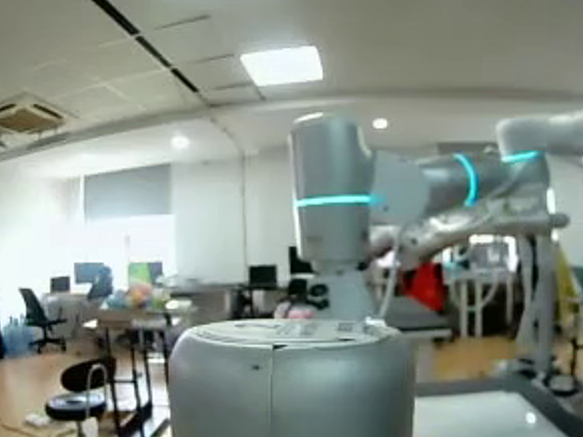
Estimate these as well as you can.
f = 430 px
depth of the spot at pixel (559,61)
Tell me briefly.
3.02 metres or so.

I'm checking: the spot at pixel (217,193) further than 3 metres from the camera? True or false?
True

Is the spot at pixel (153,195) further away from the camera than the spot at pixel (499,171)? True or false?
True

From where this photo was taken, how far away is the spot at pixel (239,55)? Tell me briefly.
Depth: 3.17 metres.

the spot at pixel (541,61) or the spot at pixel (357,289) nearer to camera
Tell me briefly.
It's the spot at pixel (357,289).

